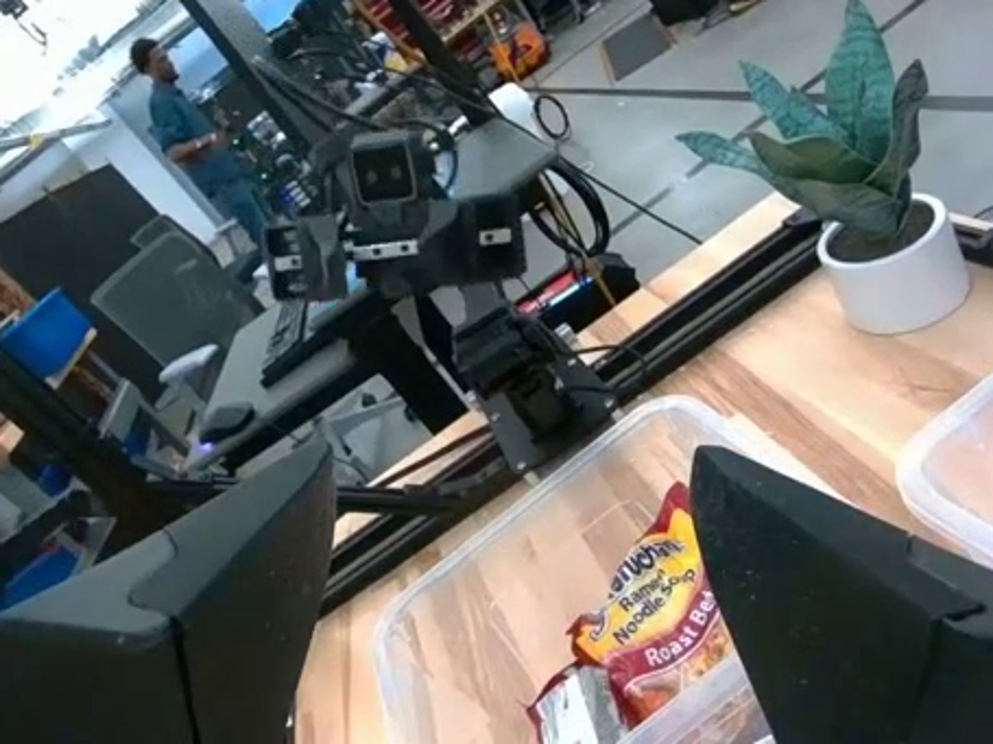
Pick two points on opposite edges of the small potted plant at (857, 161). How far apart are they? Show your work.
Actual size: about 22.1 cm
Opposite edges: (788, 87), (967, 281)
Apparent size = sqrt((967 - 788)^2 + (281 - 87)^2) = 264 px
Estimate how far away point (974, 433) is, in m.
0.33
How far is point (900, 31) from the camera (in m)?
3.11
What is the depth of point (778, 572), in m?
0.08
